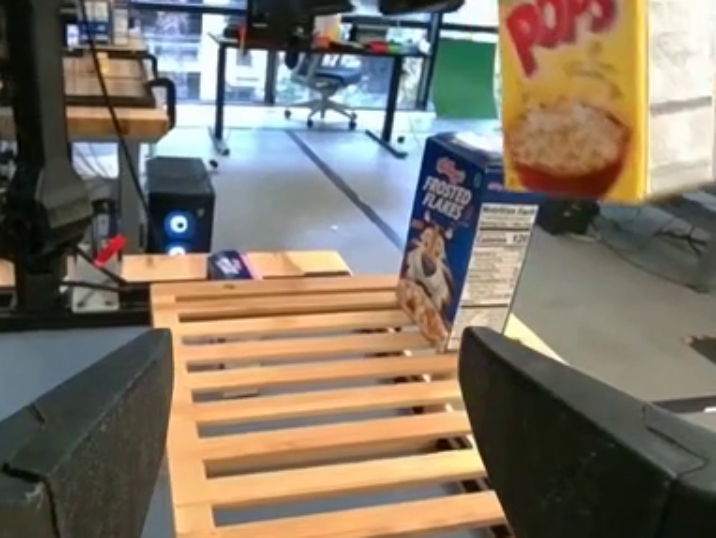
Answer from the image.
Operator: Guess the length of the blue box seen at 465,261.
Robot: 132 mm.
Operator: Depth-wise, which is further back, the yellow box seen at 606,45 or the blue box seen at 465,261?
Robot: The blue box.
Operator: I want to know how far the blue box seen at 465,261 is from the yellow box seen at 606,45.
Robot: 159 mm.
